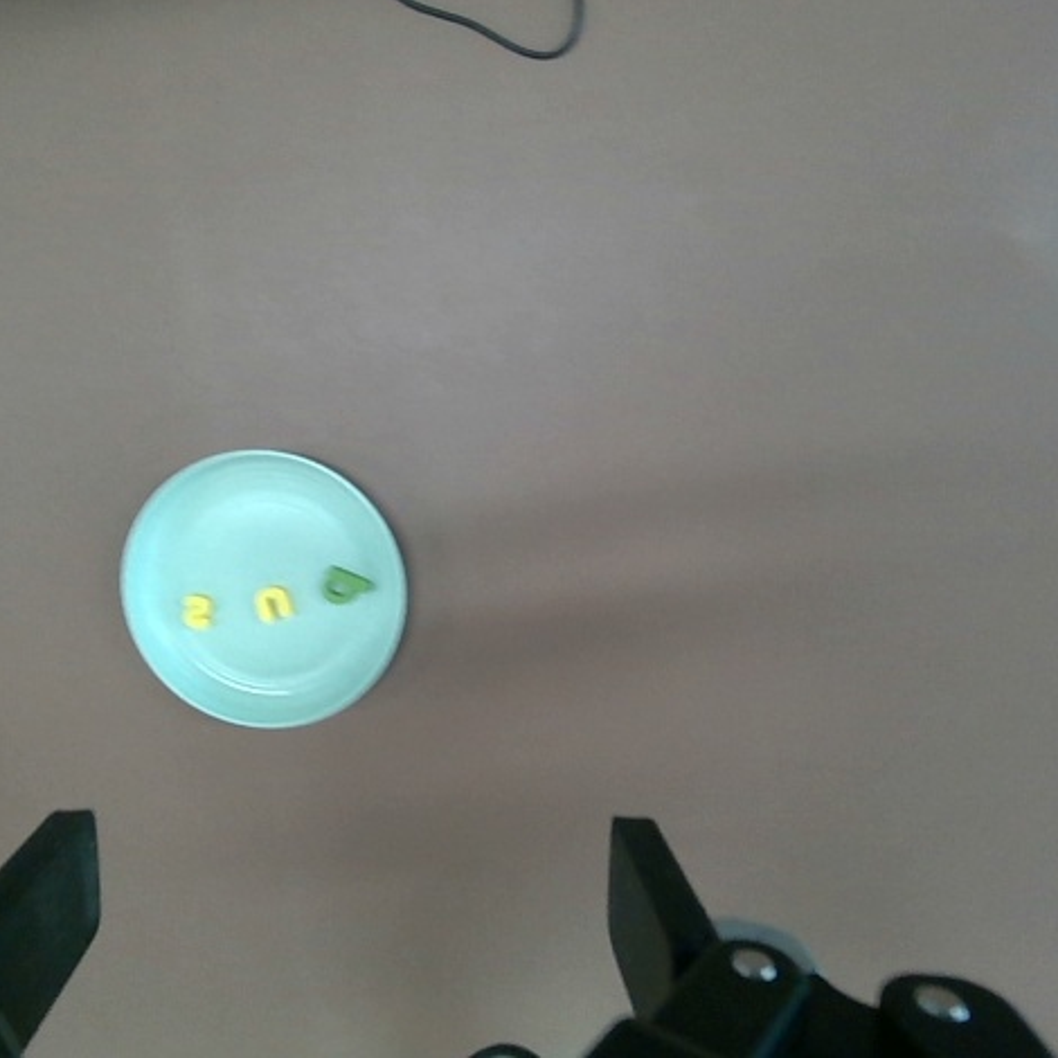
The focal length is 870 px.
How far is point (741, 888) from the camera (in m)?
0.634
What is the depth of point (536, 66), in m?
0.560
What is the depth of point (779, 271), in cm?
56.7
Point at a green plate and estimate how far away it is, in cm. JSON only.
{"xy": [259, 521], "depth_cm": 62.0}
